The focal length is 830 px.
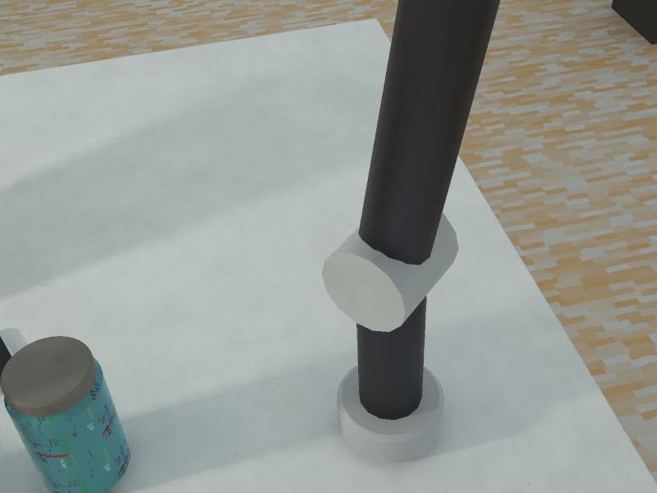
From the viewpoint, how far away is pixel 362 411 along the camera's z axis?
2.171 feet

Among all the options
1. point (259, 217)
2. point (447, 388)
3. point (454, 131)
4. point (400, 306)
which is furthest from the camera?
point (259, 217)

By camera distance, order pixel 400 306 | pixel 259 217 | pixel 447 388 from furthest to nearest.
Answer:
pixel 259 217 > pixel 447 388 > pixel 400 306

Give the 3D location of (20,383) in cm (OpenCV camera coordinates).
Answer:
(-21.7, 9.7, 58.5)

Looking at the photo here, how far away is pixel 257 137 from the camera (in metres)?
1.015

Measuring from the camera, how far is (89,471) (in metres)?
0.627

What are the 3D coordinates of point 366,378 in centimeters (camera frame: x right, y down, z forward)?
(2.9, 10.1, 63.3)

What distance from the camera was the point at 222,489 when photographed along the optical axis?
2.149ft

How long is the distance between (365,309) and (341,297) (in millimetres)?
20

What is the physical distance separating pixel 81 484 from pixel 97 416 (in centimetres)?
6.7

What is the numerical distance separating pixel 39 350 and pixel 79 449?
0.257 feet

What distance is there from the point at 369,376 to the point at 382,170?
0.652 ft

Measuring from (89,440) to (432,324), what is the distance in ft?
1.071

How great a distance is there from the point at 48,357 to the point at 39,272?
0.273 meters

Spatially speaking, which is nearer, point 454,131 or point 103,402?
point 454,131

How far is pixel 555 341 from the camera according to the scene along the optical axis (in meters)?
0.752

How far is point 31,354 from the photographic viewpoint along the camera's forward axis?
604mm

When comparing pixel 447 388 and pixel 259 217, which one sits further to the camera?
pixel 259 217

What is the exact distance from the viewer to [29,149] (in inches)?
40.13

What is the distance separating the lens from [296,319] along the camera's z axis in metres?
0.787

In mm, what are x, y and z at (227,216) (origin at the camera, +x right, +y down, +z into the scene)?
(-111, -33, 905)

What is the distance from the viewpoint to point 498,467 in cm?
65.8
